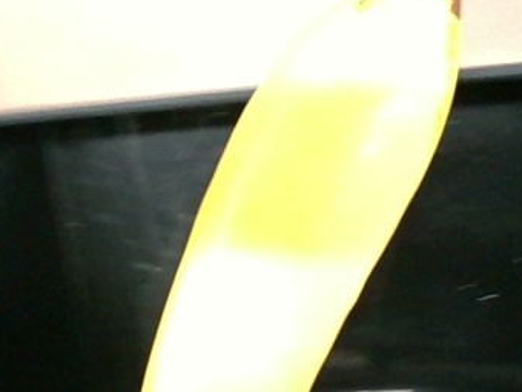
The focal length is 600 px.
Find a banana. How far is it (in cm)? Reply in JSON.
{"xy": [333, 142], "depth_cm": 10.0}
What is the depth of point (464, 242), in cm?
30.8
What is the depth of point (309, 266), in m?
0.11
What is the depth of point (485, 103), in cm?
28.6
